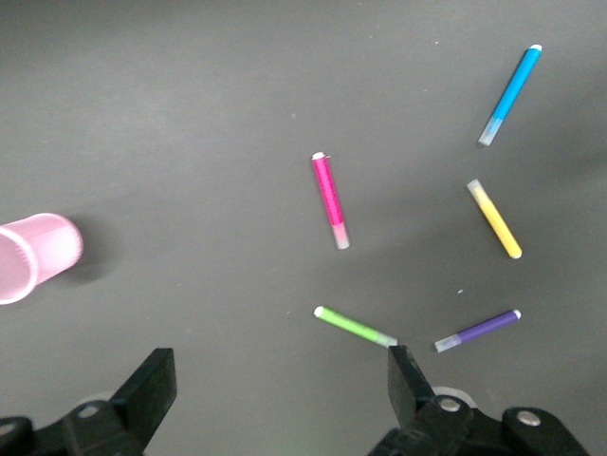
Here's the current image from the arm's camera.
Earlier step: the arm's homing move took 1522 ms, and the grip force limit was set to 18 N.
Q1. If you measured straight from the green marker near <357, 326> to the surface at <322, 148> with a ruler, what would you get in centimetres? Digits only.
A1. 25.7

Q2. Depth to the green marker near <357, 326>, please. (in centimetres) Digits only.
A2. 53.6

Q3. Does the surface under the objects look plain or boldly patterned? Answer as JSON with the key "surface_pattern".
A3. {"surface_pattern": "plain"}

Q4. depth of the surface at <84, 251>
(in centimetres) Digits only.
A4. 50.2

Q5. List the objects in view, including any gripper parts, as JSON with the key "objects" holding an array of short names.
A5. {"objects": ["pink cup", "pink marker", "blue marker", "yellow marker", "green marker", "purple marker", "black gripper fingers"]}

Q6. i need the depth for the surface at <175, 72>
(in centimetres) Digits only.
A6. 45.7

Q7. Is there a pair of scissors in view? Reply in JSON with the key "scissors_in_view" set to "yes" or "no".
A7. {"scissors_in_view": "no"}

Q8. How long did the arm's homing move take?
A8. 1522 ms

